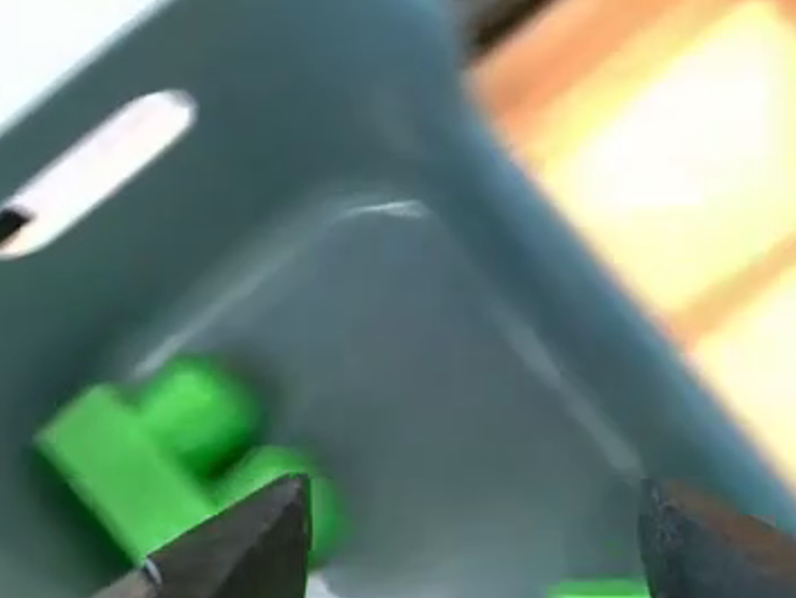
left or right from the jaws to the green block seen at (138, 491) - Left
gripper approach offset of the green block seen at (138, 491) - 50 mm
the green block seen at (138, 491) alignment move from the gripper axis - 75 mm to the left / 23 mm down
